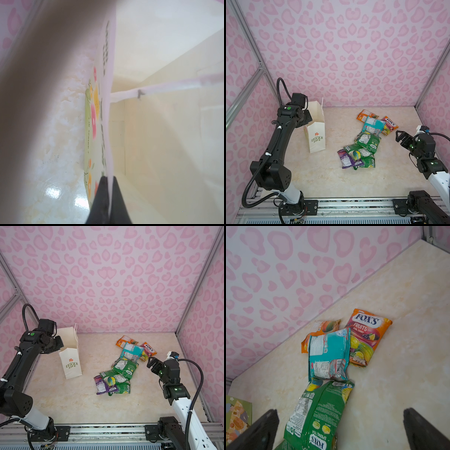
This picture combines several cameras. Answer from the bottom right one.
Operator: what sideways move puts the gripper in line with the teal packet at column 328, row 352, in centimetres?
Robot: Maybe 3.0 cm left.
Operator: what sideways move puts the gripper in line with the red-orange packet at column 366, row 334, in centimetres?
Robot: Maybe 7.4 cm right.
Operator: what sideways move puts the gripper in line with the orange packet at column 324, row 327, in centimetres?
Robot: Maybe 4.9 cm left.
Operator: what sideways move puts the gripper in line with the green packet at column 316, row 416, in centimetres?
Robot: Maybe 4.9 cm left.
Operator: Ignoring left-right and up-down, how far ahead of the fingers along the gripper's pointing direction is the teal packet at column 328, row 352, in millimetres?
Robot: 257 mm ahead.
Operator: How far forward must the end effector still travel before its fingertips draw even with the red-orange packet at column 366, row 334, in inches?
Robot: Estimated 10.1 in.
